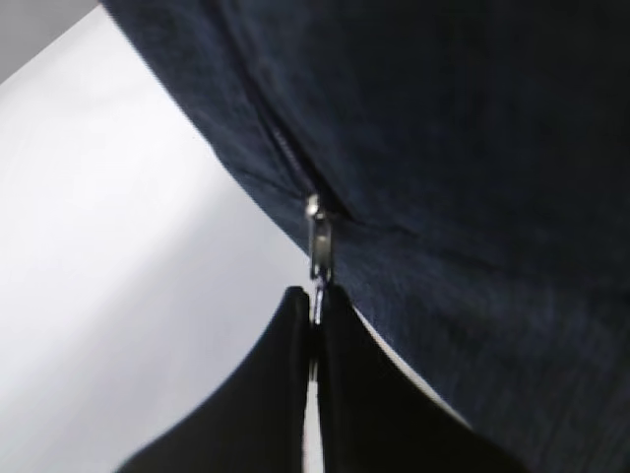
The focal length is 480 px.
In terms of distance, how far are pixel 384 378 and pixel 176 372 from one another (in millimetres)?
157

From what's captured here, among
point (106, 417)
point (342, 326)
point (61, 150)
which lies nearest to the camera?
point (342, 326)

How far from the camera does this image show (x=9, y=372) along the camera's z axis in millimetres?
258

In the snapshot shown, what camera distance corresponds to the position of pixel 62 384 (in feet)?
0.778

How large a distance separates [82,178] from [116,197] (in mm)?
53

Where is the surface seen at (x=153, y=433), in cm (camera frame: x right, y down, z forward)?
(-6.7, 8.8, 20.0)

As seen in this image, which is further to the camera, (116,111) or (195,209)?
(116,111)

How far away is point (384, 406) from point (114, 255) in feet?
0.803

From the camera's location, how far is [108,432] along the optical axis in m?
0.210

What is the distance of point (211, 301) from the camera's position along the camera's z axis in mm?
230

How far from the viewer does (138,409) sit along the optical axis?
0.689 ft

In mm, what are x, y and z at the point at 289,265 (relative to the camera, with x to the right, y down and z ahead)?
(-13, 22, 223)

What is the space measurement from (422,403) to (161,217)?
239 millimetres

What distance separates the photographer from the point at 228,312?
221mm

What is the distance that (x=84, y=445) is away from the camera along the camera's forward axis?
21.0 cm

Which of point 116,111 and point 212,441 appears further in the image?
point 116,111

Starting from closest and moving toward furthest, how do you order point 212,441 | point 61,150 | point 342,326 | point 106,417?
point 212,441, point 342,326, point 106,417, point 61,150

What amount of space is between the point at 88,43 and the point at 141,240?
34.3cm

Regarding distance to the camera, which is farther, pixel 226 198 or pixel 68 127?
pixel 68 127

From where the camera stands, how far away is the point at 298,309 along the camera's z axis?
0.105 m

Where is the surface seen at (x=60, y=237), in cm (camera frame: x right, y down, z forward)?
(-16.6, 1.2, 31.4)

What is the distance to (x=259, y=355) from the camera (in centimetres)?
8.8

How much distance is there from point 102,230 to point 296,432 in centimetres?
27.0
